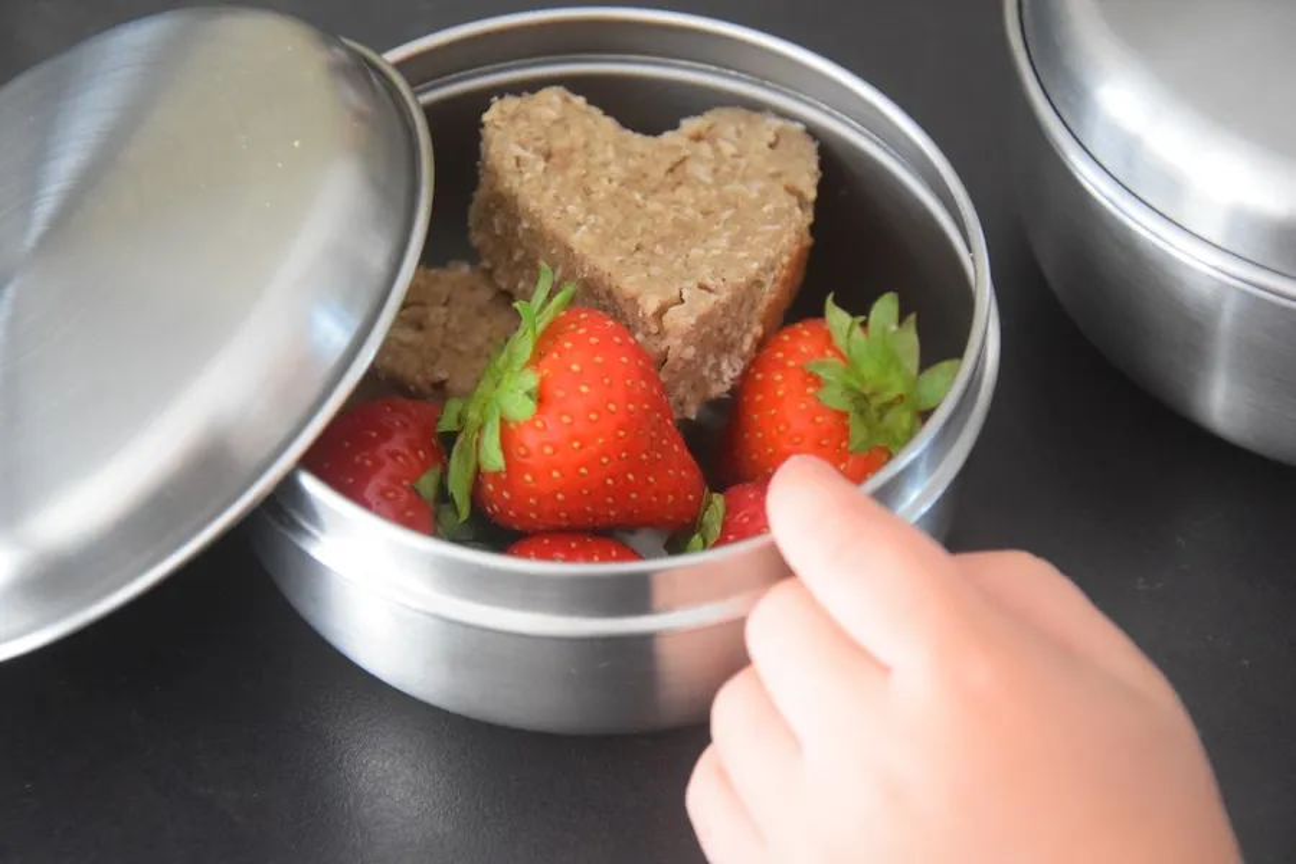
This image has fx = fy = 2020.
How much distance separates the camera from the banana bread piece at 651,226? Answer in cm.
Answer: About 36.9cm.
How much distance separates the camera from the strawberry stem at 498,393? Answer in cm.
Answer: About 32.4cm.
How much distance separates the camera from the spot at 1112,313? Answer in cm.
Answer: About 36.1cm.
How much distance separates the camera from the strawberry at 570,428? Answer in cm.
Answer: About 32.2cm.
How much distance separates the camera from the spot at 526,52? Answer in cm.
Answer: About 38.8cm.
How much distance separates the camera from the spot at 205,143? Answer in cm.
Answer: About 32.2cm.
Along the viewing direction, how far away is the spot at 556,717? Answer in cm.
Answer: 32.6cm.
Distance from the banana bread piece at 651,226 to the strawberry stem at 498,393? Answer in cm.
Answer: About 6.0cm, straight-line.
